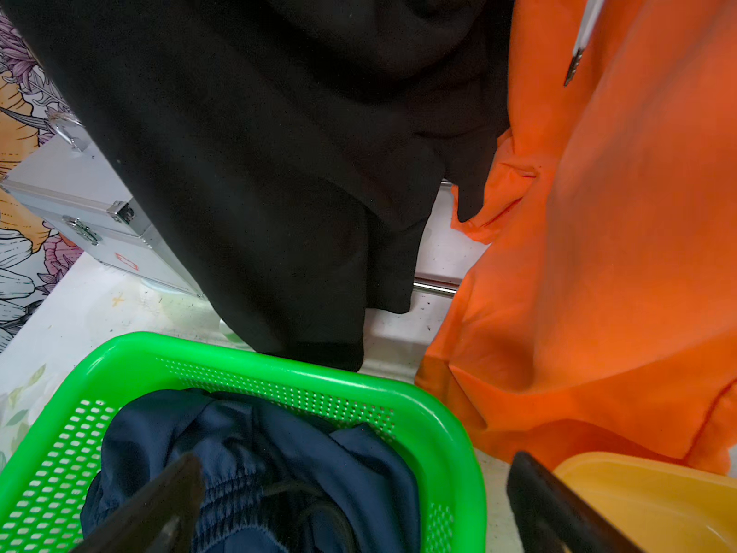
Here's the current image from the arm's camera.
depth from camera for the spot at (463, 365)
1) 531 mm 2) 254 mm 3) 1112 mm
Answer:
2) 254 mm
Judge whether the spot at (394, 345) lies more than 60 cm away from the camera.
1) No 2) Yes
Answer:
1) No
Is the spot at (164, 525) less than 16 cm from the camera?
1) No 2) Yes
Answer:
2) Yes
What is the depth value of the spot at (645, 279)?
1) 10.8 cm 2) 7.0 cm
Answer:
1) 10.8 cm
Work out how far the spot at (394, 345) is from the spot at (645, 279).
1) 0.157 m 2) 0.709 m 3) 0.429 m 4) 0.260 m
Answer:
4) 0.260 m
